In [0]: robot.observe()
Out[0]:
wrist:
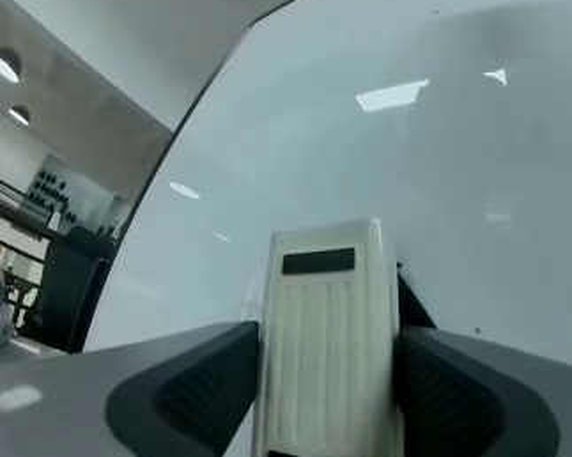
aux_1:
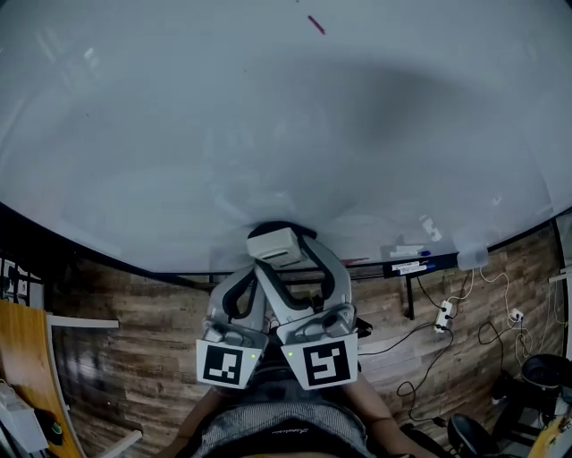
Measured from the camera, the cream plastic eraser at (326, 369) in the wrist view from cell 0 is 3.5 in away.
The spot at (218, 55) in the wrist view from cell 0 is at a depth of 96.5 in.
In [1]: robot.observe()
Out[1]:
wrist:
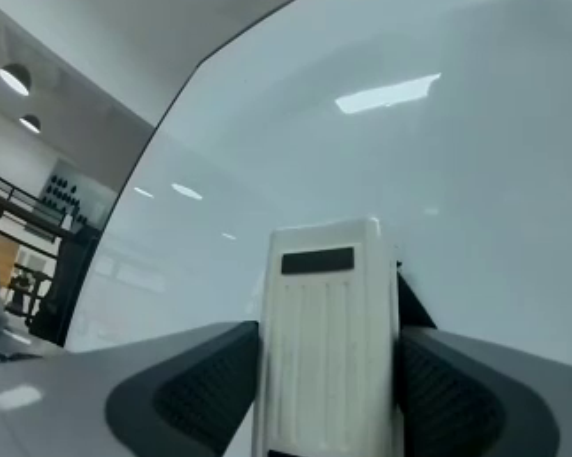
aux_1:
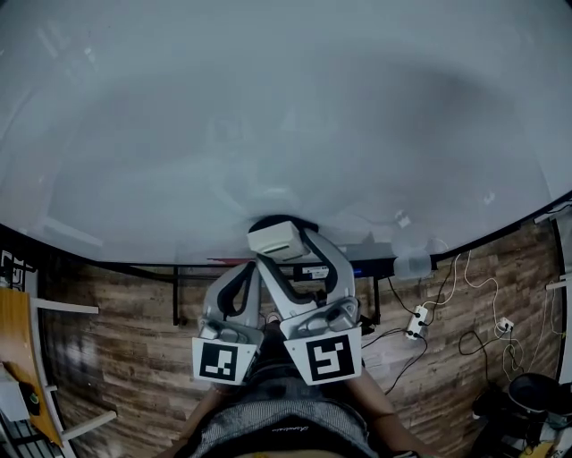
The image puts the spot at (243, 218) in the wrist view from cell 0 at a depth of 9.2 in.
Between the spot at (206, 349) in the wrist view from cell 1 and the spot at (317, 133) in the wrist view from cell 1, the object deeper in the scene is the spot at (317, 133) in the wrist view from cell 1.
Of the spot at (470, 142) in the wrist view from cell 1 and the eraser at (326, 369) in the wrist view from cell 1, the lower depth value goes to the eraser at (326, 369) in the wrist view from cell 1.
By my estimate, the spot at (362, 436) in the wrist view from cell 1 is 3.1 in from the camera.
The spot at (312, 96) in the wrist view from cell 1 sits 9.8 in from the camera.
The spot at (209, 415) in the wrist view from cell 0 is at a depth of 3.0 in.
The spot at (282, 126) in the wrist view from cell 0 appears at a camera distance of 10.0 in.
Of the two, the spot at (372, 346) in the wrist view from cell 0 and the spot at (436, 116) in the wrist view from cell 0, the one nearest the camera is the spot at (372, 346) in the wrist view from cell 0.
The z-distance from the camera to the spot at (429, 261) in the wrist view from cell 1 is 4.8 in.
